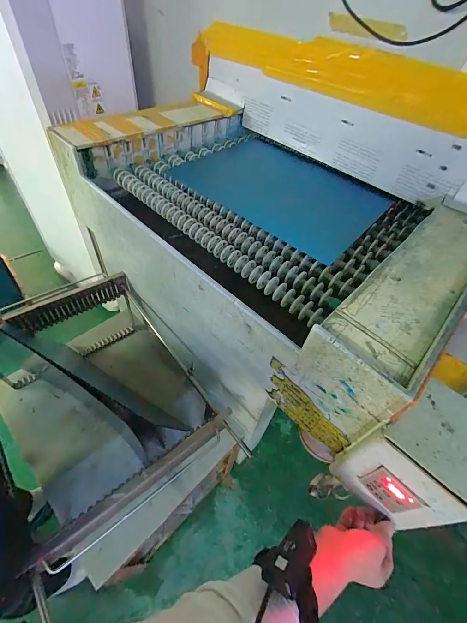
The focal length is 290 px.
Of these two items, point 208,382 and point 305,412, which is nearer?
point 305,412

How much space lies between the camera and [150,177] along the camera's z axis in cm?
75.0

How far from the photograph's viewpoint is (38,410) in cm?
85.5

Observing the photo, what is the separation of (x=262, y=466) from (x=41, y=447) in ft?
2.908

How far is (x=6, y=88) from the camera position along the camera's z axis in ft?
3.371

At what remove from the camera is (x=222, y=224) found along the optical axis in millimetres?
660

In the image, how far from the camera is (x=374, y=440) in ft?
1.319

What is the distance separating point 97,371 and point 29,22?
108.7 centimetres

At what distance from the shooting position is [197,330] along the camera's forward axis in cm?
71.7

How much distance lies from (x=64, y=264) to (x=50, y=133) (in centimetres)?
118.2

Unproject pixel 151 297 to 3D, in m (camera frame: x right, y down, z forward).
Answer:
(-0.233, -0.043, 0.820)

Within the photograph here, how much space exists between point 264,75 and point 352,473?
104.3cm

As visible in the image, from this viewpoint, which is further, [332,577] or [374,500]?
[374,500]

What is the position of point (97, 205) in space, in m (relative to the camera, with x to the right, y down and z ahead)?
(-0.359, -0.282, 0.751)

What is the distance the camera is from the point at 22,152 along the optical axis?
1266 millimetres

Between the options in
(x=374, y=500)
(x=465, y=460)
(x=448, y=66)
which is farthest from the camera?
(x=448, y=66)

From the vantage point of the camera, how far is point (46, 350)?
0.945m

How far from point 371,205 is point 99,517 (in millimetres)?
978

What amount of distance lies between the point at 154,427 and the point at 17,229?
2.215 m

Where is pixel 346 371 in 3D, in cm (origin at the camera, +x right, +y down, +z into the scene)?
(15.0, 7.7, 39.4)

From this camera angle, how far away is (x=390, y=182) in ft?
2.516

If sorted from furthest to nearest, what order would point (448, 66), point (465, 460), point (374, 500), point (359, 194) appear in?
1. point (359, 194)
2. point (448, 66)
3. point (374, 500)
4. point (465, 460)

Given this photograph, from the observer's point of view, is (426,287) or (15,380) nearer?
(426,287)
